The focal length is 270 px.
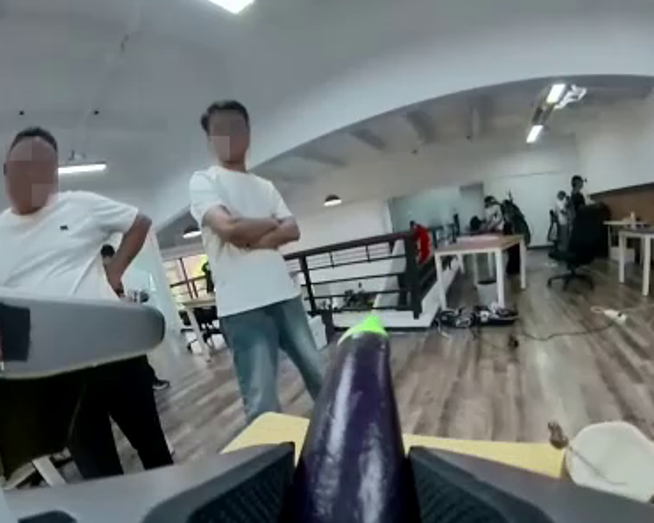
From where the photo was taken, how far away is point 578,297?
2.230 m

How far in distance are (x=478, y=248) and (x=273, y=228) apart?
2248 millimetres

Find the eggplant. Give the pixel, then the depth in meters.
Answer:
[352,516], 0.059 meters

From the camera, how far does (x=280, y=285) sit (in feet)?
3.524

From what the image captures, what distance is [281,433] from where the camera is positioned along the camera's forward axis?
0.360m

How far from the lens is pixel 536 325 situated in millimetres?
1908

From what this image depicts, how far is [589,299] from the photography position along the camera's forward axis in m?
2.102

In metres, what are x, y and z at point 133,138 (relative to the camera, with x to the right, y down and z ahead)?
(-3.153, -2.108, 3.881)

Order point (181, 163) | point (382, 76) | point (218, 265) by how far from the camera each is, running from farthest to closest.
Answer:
point (181, 163)
point (382, 76)
point (218, 265)

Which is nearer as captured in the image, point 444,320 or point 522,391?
point 522,391

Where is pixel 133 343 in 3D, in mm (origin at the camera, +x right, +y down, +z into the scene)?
(-95, 36, 112)

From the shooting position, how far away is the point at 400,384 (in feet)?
5.311

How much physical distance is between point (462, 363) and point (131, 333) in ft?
6.598

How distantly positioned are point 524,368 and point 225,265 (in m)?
1.852

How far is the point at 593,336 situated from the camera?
145.4 centimetres

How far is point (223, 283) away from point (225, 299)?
62 mm

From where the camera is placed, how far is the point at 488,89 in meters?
1.878

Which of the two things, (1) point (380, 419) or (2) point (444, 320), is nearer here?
(1) point (380, 419)

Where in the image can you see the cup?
(621,458)
